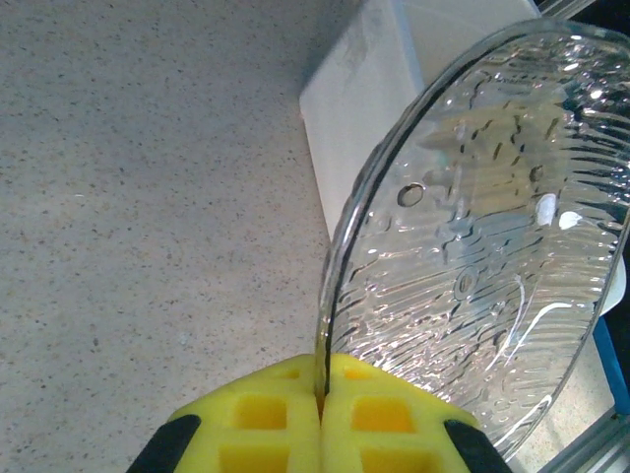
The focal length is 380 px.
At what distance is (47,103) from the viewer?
0.307m

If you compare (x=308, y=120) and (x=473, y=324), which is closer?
(x=473, y=324)

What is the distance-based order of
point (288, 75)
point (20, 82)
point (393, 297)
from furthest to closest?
1. point (288, 75)
2. point (20, 82)
3. point (393, 297)

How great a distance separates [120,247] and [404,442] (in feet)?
1.004

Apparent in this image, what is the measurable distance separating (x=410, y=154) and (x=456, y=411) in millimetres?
71

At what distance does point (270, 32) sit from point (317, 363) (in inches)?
17.62

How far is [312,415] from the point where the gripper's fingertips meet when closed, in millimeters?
29

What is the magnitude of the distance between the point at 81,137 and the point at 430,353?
31.7cm

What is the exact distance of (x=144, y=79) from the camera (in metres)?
0.352

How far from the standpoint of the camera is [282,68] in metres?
0.435

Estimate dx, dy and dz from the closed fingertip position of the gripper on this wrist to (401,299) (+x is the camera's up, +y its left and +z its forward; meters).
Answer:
(0.013, -0.028, 0.035)

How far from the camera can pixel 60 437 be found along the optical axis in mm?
264

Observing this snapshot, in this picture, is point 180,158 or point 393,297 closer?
point 393,297

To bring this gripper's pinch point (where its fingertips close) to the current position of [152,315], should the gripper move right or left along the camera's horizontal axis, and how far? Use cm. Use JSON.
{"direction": "left", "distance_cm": 13.4}

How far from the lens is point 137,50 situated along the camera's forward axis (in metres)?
0.355

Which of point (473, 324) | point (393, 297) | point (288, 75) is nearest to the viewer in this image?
point (393, 297)

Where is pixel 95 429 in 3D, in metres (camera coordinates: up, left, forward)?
(-0.140, 0.159, 0.275)

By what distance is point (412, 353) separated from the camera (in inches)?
5.49

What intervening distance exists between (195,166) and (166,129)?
1.64 inches

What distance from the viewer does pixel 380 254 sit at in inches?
4.62

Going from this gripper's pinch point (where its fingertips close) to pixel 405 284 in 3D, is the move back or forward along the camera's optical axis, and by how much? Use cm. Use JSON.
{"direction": "forward", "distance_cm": 3.5}

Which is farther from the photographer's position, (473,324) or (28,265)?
(28,265)

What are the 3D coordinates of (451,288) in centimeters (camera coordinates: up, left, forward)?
(-2.0, -5.1, 14.3)

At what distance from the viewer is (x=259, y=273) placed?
36.6cm

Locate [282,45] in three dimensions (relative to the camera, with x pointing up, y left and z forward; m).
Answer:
(0.221, 0.038, 0.443)

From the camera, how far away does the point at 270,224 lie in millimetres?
383

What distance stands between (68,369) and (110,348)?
2.9cm
